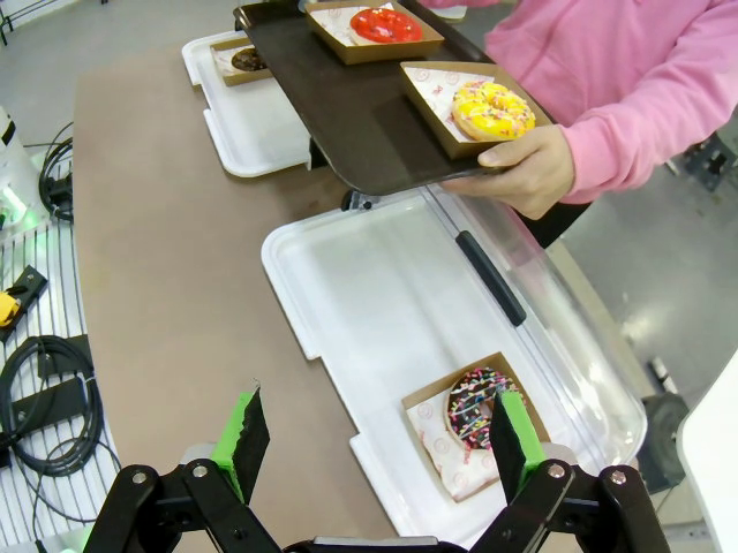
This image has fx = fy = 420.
Prompt: Range to the sprinkled chocolate donut at (480, 409)? I need it in cm. Digits only.
Response: 43.8

Prompt: Give me the depth of the spot at pixel (62, 176). I need it in cm. Digits only.
Response: 71.9

Prompt: How far back from the lens is the spot at pixel (401, 32)? I need it in cm. Digits only.
Response: 44.1

